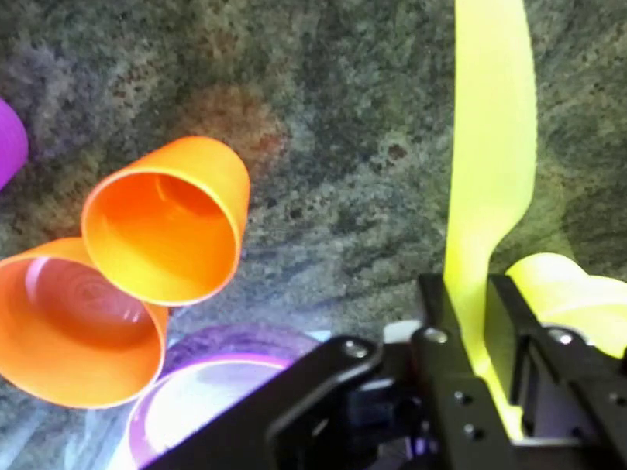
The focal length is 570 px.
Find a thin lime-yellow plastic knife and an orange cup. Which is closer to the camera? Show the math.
Thin lime-yellow plastic knife: pixel (494, 148), depth ≈ 15.2 cm
Orange cup: pixel (167, 208), depth ≈ 35.1 cm
Compare the depths: 15.2 < 35.1
Answer: thin lime-yellow plastic knife
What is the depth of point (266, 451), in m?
0.091
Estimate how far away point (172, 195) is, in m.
0.353
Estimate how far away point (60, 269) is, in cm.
38.1
